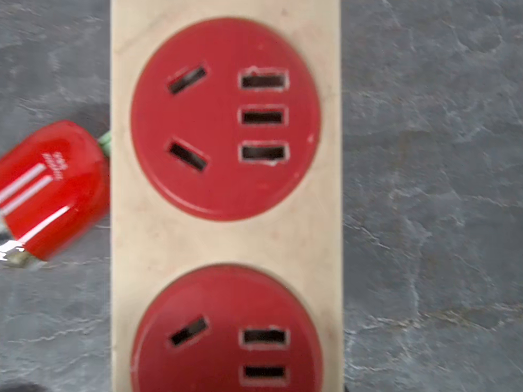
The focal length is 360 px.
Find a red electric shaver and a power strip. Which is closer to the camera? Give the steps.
Red electric shaver: at (46, 189), depth: about 17.6 cm
Power strip: at (225, 244), depth: about 6.7 cm
Depths: 6.7 < 17.6
Closer to the camera: power strip
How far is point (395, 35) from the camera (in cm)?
20.5
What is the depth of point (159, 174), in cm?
6.6
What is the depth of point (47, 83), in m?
0.223
